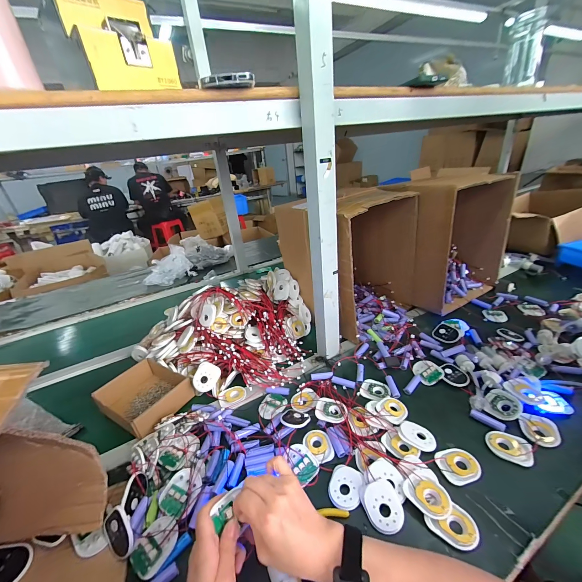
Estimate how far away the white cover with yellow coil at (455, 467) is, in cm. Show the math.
Opposite edges: (437, 467), (481, 467)
Physical size ≈ 6.7 cm
Apparent size = 481 − 437 = 44 px
Focal length ≈ 270 px
Distance from the camera = focal length × physical size ÷ apparent size = 270 × 6.7 ÷ 44 = 41.1 cm
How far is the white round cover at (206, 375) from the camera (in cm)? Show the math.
Opposite edges: (213, 364), (198, 392)
Physical size ≈ 6.9 cm
Apparent size = √((213 − 198)² + (392 − 364)²) = 32 px
Distance from the camera = focal length × physical size ÷ apparent size = 270 × 6.9 ÷ 32 = 58.2 cm
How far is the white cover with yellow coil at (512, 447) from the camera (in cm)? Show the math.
Opposite edges: (484, 439), (534, 456)
Physical size ≈ 8.4 cm
Apparent size = √((534 − 484)² + (456 − 439)²) = 53 px
Distance from the camera = focal length × physical size ÷ apparent size = 270 × 8.4 ÷ 53 = 42.8 cm
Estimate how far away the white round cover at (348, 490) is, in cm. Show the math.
Opposite edges: (345, 465), (345, 510)
Physical size ≈ 6.8 cm
Apparent size = 510 − 465 = 45 px
Distance from the camera = focal length × physical size ÷ apparent size = 270 × 6.8 ÷ 45 = 40.8 cm
